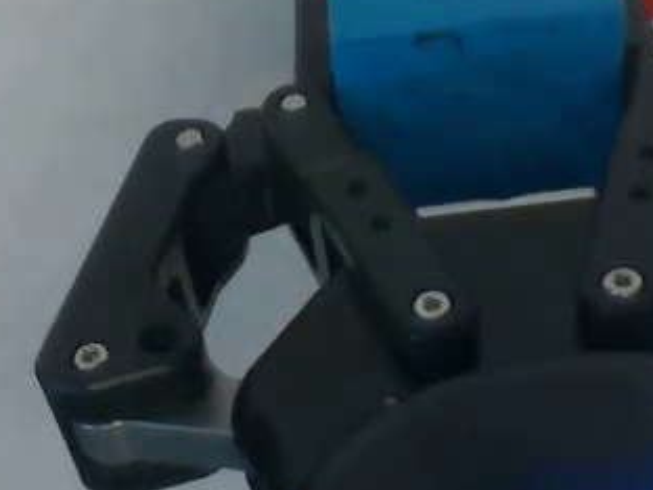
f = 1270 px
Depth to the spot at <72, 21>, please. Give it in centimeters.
35.7 cm
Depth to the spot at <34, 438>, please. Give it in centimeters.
50.4 cm
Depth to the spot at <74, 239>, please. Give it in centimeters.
42.2 cm
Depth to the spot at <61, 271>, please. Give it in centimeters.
43.3 cm
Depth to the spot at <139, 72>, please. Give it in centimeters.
36.9 cm
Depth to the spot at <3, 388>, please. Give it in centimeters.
48.1 cm
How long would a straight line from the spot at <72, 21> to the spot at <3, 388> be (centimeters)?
17.8 cm
